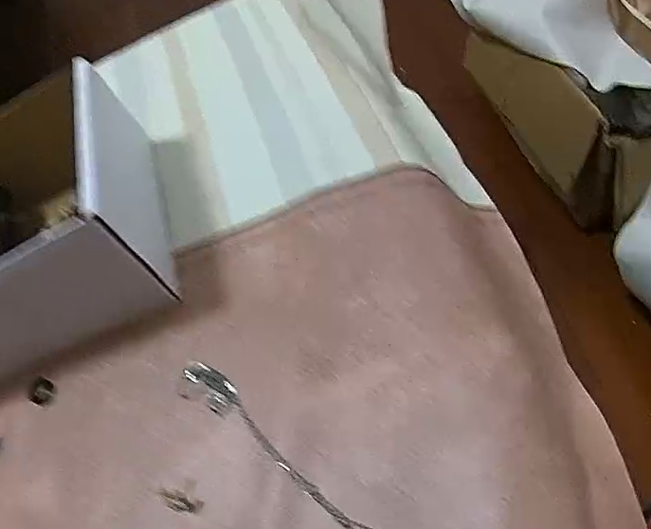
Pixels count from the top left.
farther from lens, point (x=411, y=198) or point (x=357, y=87) - Point (x=357, y=87).
point (x=158, y=121)–point (x=411, y=198) distance - 17 cm.
depth difference (point (x=158, y=121) farther than point (x=409, y=283)) - 10 cm.
point (x=209, y=399)/point (x=623, y=410) closer to camera - Point (x=209, y=399).
camera-to-point (x=273, y=329) distance - 24 cm.
point (x=357, y=87)–point (x=623, y=410) distance - 50 cm.
